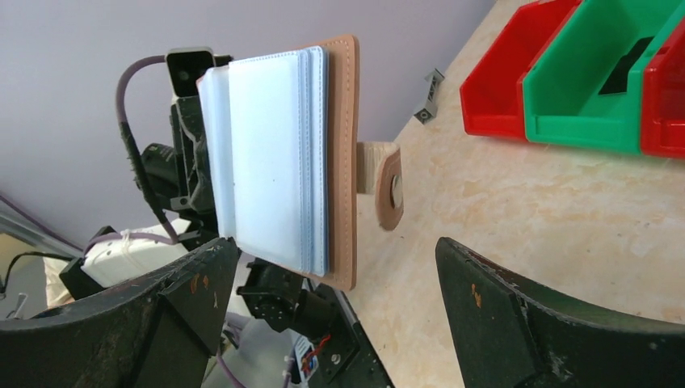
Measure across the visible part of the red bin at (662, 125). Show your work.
Real size ≈ 8.2 cm
Edges: (662, 45), (662, 156)
Size in the image = 156 - 45 = 111 px
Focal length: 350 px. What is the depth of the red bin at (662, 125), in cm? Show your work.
Distance from the camera = focal length · real size / size in the image = 350 · 8.2 / 111 = 25.9 cm
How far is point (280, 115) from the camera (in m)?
0.151
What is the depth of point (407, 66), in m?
0.787
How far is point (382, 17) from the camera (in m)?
0.748
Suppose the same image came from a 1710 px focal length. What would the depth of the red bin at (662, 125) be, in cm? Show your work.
Distance from the camera = focal length · real size / size in the image = 1710 · 8.2 / 111 = 126.3 cm
